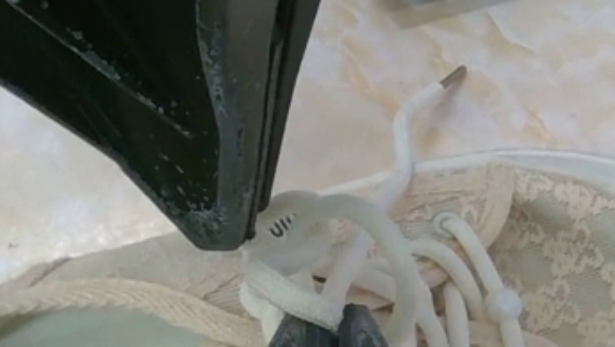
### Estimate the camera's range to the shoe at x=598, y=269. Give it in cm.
About 21.7 cm

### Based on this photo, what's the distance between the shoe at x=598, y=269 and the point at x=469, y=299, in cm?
About 4.5 cm

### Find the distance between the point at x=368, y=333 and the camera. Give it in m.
About 0.122 m

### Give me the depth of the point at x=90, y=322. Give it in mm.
About 196 mm

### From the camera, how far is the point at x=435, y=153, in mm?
About 283 mm

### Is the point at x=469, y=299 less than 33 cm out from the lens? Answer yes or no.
Yes

